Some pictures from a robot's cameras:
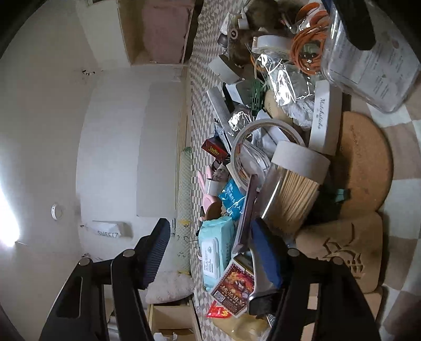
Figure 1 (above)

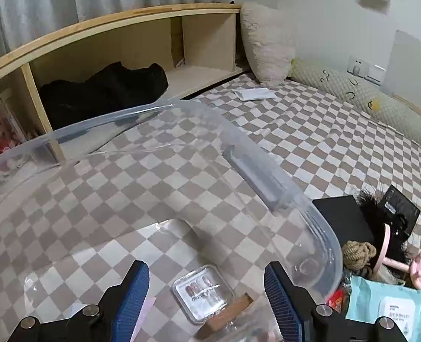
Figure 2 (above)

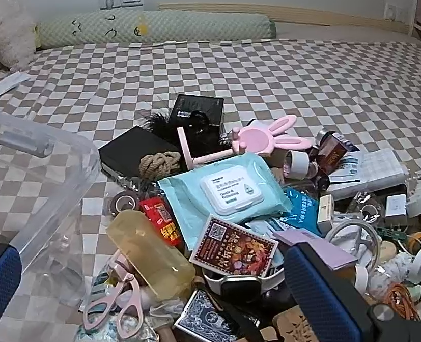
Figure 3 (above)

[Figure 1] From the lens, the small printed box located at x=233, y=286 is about 5.9 inches away.
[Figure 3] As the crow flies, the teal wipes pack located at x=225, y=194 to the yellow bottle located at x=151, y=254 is 4.6 inches.
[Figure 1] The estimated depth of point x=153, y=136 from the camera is 46.1 inches.
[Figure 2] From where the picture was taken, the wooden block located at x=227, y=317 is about 9.6 inches away.
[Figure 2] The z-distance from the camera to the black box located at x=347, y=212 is 13.6 inches.
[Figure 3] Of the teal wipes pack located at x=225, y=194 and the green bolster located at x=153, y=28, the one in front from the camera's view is the teal wipes pack.
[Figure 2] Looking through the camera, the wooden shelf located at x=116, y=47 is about 24.3 inches away.
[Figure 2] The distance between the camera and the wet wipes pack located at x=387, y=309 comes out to 6.7 inches.
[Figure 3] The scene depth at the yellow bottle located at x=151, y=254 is 12.8 inches.
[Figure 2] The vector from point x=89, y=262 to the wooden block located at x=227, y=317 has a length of 8.7 inches.
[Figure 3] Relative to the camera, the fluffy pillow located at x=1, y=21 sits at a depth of 29.6 inches.
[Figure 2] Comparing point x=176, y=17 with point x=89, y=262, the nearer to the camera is point x=89, y=262.
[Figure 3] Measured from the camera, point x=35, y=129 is 10.9 inches away.
